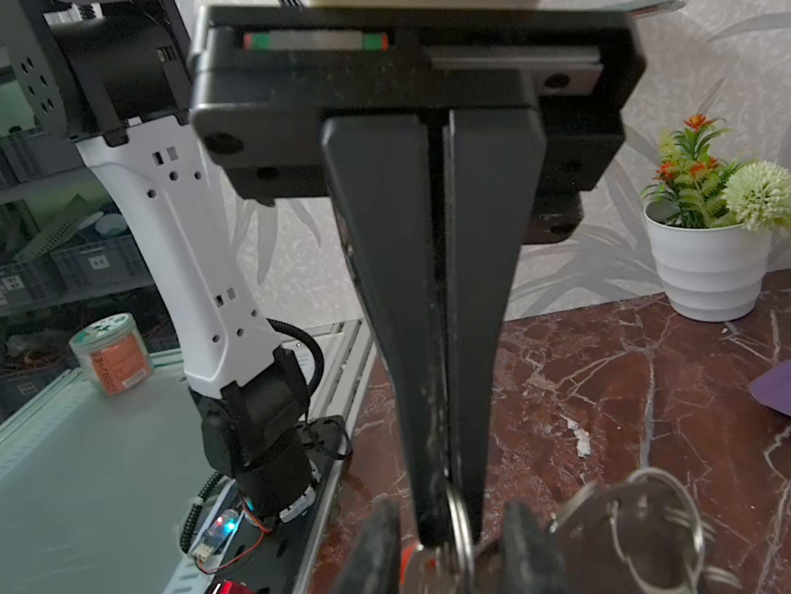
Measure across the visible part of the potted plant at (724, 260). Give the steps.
Real span ~ 18.3 cm
Endpoints: (684, 315), (790, 172)
Apparent span = sqrt((790 - 684)**2 + (315 - 172)**2) = 178 px
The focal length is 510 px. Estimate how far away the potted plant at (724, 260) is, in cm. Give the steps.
Distance = focal length * real span / apparent span = 510 * 18.3 / 178 = 52.4 cm
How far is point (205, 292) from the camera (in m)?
0.369
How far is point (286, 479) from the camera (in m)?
0.444
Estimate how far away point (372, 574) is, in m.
0.073
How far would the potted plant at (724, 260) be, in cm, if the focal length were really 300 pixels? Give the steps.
Distance = focal length * real span / apparent span = 300 * 18.3 / 178 = 30.8 cm
